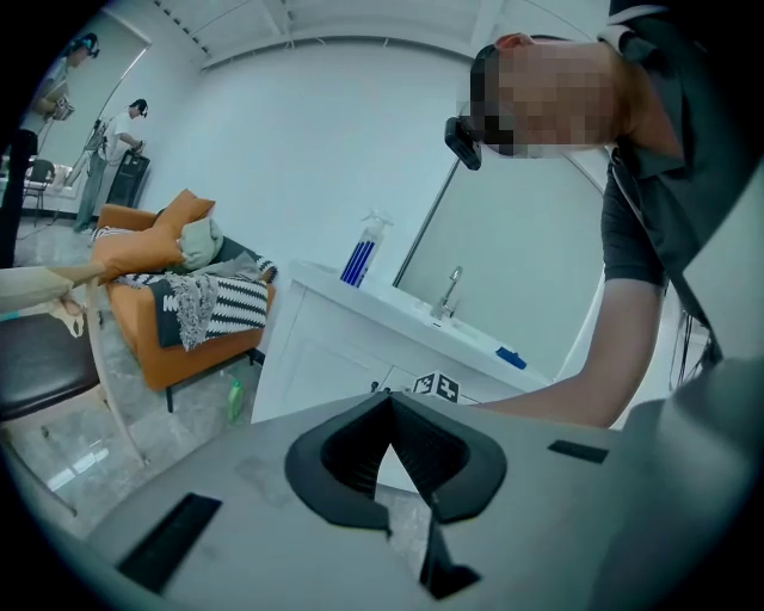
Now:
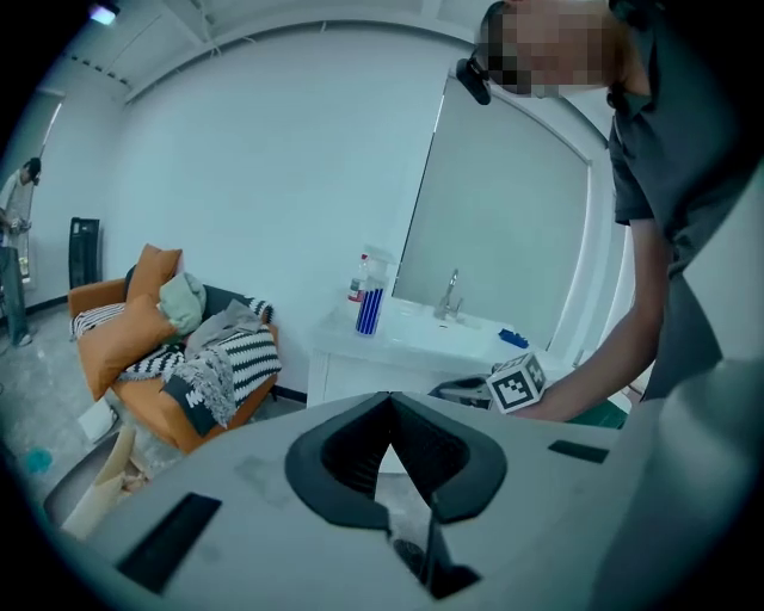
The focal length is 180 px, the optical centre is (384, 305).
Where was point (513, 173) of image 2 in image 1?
[537, 200]
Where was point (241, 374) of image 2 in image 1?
[224, 309]
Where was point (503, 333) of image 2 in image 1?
[500, 351]
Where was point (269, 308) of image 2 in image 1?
[273, 269]
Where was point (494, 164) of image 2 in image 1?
[519, 187]
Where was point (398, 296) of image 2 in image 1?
[400, 288]
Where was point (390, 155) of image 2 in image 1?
[419, 158]
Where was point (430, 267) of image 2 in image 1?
[437, 271]
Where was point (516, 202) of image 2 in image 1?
[535, 227]
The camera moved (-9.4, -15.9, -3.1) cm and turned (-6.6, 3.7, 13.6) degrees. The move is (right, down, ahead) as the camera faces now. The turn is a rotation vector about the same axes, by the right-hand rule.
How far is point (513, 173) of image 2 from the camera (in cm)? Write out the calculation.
Match in image 1: (537, 200)
Lens distortion: too large to triangulate
Depth ≈ 91.5 cm
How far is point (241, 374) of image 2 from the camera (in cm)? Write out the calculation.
Match in image 1: (224, 309)
Lens distortion: too large to triangulate
Depth ≈ 55.4 cm
